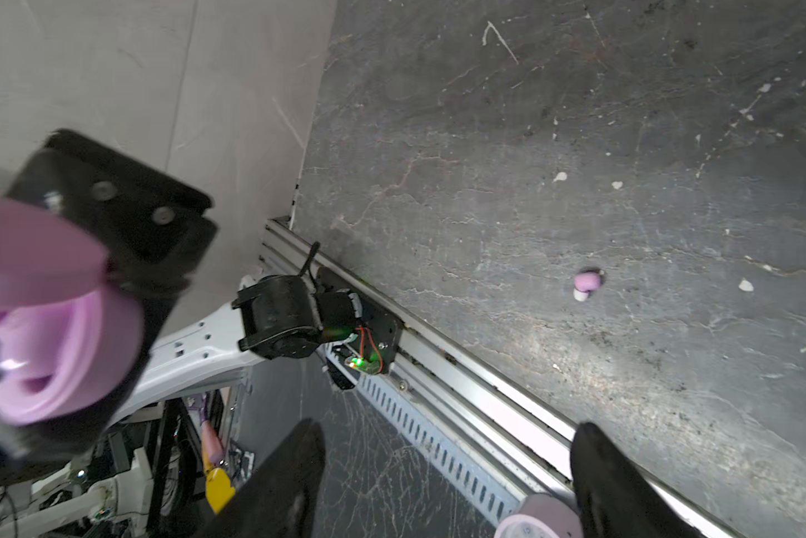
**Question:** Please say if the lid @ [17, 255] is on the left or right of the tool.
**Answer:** left

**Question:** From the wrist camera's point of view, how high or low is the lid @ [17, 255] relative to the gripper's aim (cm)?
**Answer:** 4.3 cm up

